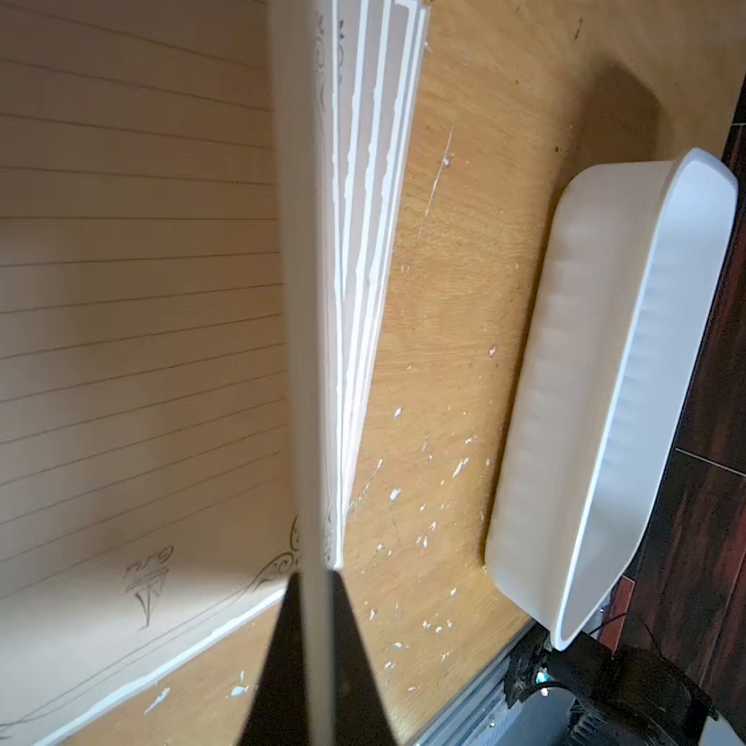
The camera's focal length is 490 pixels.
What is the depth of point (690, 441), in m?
0.720
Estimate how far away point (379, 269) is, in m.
0.232
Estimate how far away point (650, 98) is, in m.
0.434
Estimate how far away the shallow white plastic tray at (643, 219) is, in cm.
31.2
